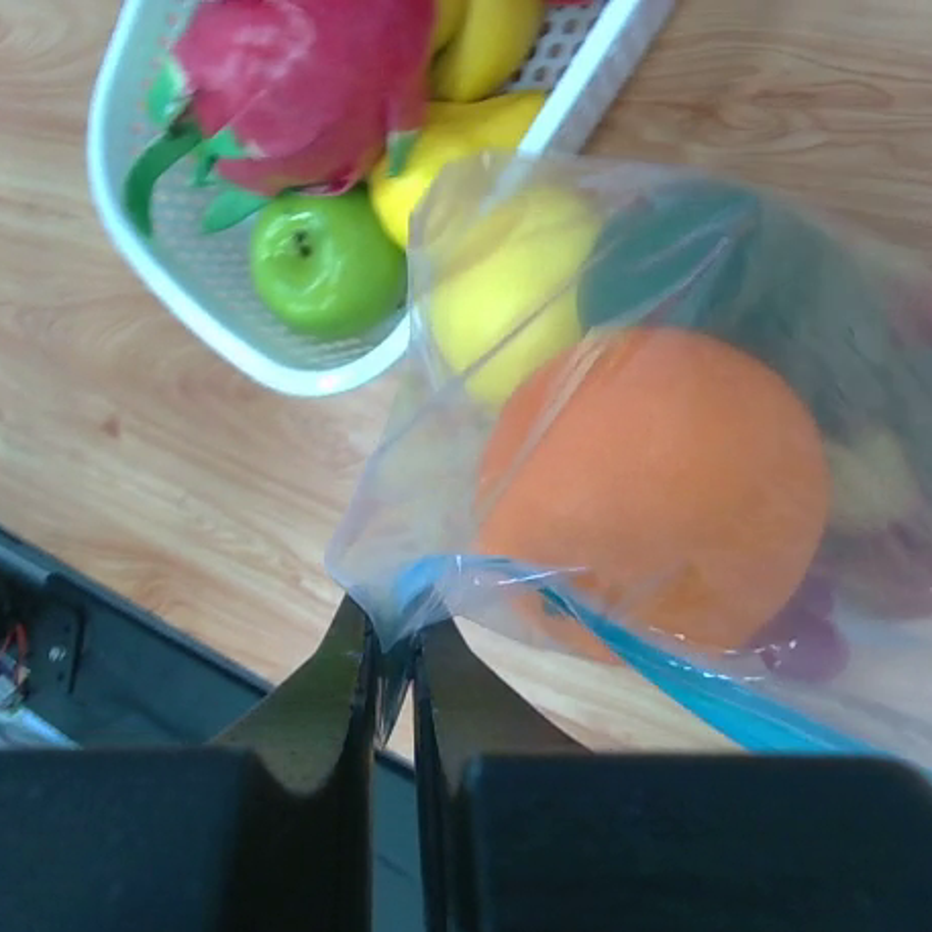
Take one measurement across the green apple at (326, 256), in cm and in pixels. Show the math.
Physical size ≈ 6.6 cm
Edges: (323, 196), (332, 338)
Size in pixels = √((332 - 323)² + (338 - 196)²) = 142 px
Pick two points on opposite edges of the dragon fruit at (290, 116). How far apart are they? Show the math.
Physical size ≈ 10.9 cm
Edges: (153, 116), (423, 116)
Size in pixels = 423 - 153 = 270 px
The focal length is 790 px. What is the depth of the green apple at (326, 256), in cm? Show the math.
Distance = focal length × physical size / size in pixels = 790 × 6.6 / 142 = 36.7 cm
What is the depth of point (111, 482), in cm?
56.5
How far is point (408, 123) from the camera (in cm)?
31.6
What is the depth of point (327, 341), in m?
0.398
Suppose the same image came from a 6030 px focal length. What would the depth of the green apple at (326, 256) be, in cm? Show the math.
Distance = focal length × physical size / size in pixels = 6030 × 6.6 / 142 = 280.3 cm
